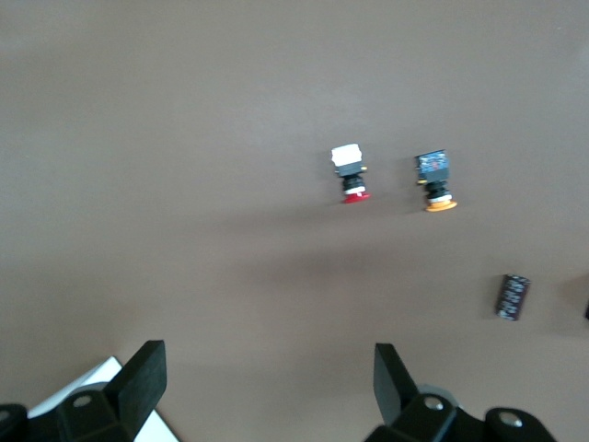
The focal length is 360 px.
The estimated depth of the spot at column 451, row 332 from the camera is 54 cm.
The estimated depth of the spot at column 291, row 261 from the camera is 54 cm.
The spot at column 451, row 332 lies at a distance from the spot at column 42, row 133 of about 68 cm.
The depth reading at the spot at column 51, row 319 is 58 cm.
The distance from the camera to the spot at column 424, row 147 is 50 cm.
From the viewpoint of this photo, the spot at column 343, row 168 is 48 cm away.
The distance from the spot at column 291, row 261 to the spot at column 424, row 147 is 25 cm.
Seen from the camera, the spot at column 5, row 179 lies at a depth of 54 cm.
